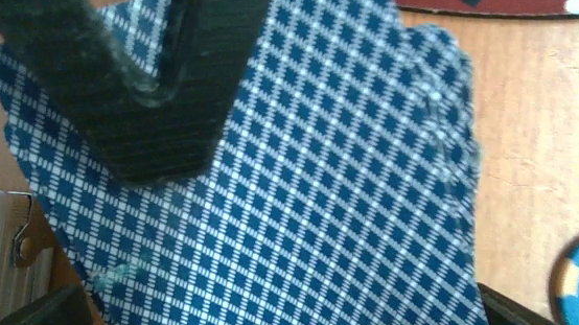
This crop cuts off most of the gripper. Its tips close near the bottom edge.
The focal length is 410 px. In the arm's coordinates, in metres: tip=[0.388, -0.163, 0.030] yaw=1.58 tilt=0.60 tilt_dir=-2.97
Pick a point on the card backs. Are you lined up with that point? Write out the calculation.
Card backs: at (299, 225)
Going straight down, the gripper lands at: (269, 311)
Error right in the picture ≈ 0.009 m
Error up in the picture ≈ 0.020 m
Picture right, in the arm's axes = (cos(yaw), sin(yaw)) = (cos(1.58), sin(1.58)) = (-0.009, 1.000)
Picture up, in the arm's axes = (-sin(yaw), cos(yaw)) = (-1.000, -0.009)
Move = error right * picture right + error up * picture up = 0.009 * (-0.009, 1.000) + 0.020 * (-1.000, -0.009) = (-0.020, 0.009) m
Goal = tip + move = (0.388, -0.163) + (-0.020, 0.009) = (0.368, -0.154) m
Length of the move = sqrt((-0.020)^2 + 0.009^2) = 0.022 m
Lined up (within 0.02 m)? 0.022 >= 0.02, so no
